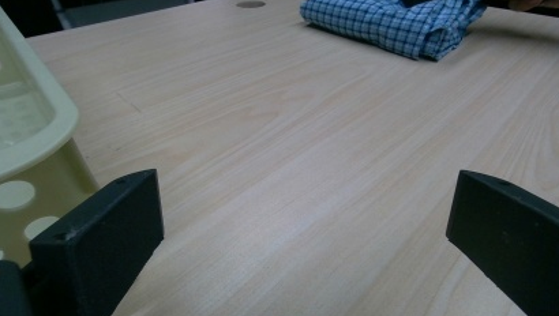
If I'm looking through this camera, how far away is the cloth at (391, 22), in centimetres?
about 31.1 cm
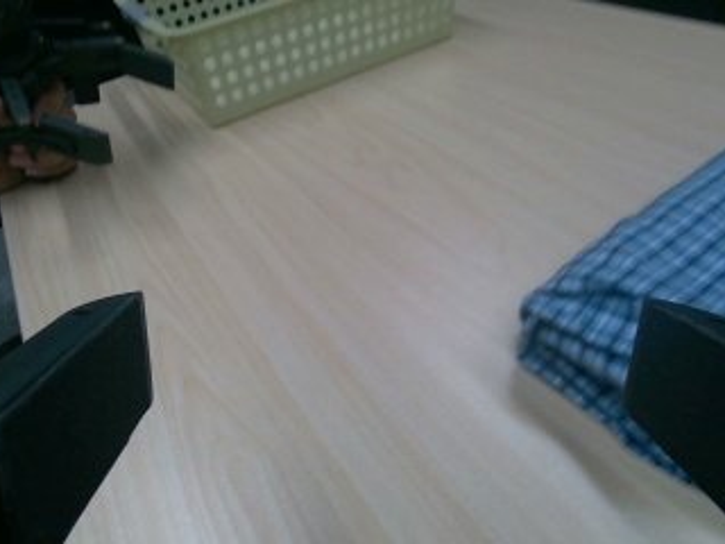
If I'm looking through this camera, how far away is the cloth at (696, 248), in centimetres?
about 20.8 cm
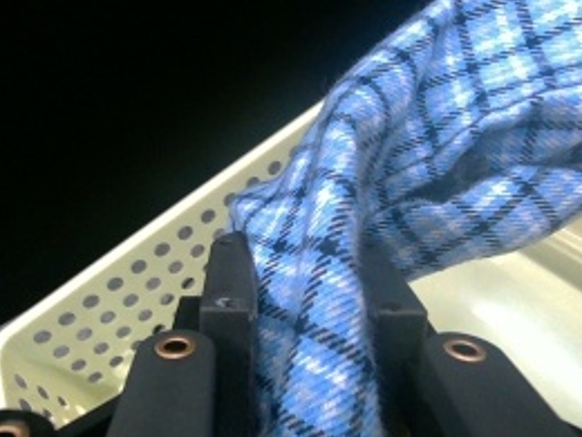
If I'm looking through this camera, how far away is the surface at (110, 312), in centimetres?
about 25.3 cm
